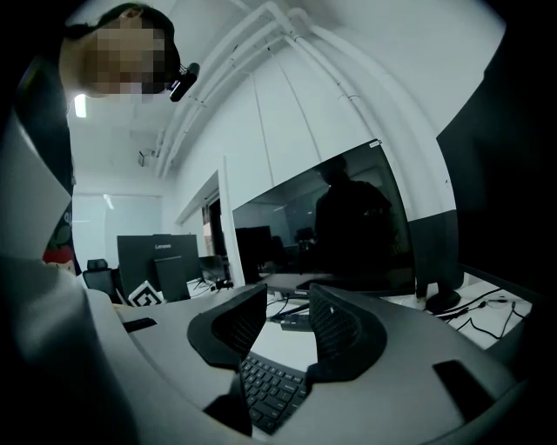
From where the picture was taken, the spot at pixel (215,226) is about 167.6cm away.
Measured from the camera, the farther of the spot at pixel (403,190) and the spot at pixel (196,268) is the spot at pixel (196,268).
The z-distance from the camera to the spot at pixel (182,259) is 72.5cm.
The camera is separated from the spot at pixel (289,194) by 39.9cm.
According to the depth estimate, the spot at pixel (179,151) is 206.0cm from the camera.
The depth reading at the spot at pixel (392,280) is 23.0cm.
